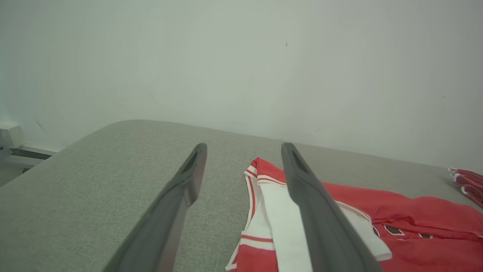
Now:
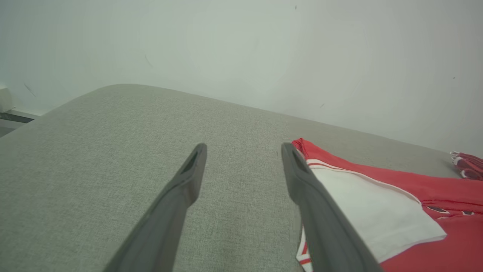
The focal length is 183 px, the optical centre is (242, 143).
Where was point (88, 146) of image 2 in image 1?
[99, 184]
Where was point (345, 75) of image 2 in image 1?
[338, 100]
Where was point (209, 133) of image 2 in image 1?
[211, 165]
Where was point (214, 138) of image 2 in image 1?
[216, 170]
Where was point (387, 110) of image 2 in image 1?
[383, 130]
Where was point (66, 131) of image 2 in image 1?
[79, 169]
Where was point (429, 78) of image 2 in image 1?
[419, 97]
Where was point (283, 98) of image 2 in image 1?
[281, 124]
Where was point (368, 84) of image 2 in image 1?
[360, 107]
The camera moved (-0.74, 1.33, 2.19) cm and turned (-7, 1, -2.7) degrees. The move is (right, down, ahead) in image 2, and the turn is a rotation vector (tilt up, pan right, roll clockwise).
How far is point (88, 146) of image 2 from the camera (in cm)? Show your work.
In image 1: (99, 184)
Lens distortion: too large to triangulate
Depth by eye ~ 23.9 cm
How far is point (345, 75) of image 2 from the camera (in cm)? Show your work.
In image 1: (338, 100)
Lens distortion: small
Corrected for the turn = (338, 100) rotated by (7, -1, 2.7) degrees = (340, 81)
Disparity in y = 81 - 75 = 6 px, too small to triangulate
Depth by eye ~ 56.9 cm
